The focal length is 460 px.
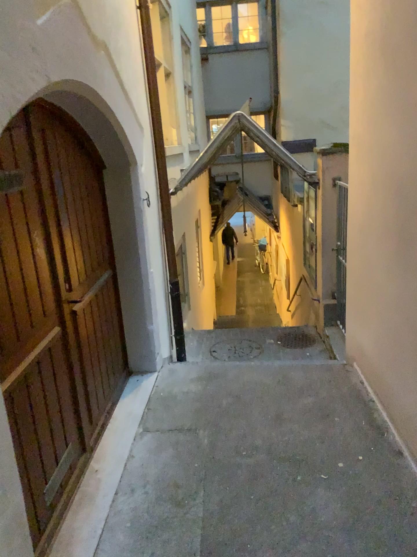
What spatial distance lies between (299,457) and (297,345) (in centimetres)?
184

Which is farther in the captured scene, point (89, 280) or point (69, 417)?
point (89, 280)

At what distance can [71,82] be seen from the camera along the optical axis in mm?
2111

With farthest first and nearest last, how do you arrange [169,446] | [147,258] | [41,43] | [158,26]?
[158,26] > [147,258] > [169,446] > [41,43]

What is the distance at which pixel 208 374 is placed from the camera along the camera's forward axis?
4.03 metres

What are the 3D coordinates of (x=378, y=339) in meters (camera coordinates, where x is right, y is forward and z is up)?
(1.18, 3.19, -0.46)

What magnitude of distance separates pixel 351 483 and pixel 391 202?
1640 mm

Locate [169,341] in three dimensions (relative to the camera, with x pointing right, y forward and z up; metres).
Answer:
(-0.35, 4.27, -0.64)

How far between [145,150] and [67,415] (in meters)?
2.44

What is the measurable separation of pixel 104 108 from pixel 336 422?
2535 mm

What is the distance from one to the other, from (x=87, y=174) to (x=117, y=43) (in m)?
0.88

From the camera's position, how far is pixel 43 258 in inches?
91.9

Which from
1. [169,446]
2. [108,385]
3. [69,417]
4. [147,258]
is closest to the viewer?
[69,417]

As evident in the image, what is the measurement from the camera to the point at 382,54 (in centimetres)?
280

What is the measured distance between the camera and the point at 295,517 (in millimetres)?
2346

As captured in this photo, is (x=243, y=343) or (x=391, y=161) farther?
(x=243, y=343)

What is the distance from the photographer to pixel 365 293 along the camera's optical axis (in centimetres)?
344

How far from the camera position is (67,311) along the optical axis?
2625 millimetres

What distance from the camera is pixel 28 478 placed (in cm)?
158

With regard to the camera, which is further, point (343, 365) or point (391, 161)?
point (343, 365)

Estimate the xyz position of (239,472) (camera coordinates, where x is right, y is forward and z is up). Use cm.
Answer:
(18, 269, -116)

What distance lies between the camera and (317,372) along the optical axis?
3.93m

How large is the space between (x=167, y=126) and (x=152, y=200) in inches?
39.7
